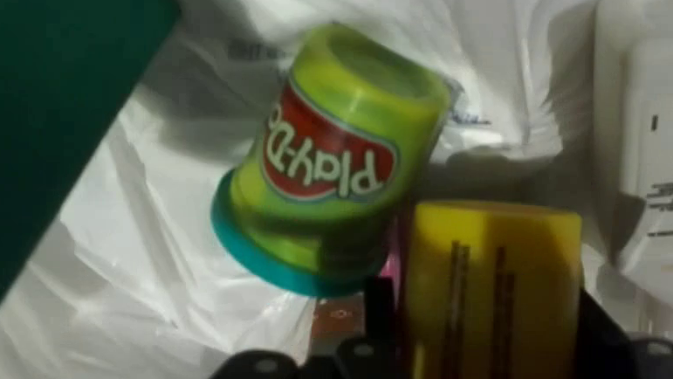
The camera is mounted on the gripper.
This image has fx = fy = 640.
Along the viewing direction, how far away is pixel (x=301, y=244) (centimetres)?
about 15.6 centimetres
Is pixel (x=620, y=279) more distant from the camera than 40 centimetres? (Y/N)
N
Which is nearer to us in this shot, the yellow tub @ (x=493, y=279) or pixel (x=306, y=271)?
the yellow tub @ (x=493, y=279)
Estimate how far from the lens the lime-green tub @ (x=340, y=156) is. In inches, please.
about 5.7 inches
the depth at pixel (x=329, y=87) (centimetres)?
about 14.1 centimetres
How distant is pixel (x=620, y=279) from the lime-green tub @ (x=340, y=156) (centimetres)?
about 11.2 centimetres
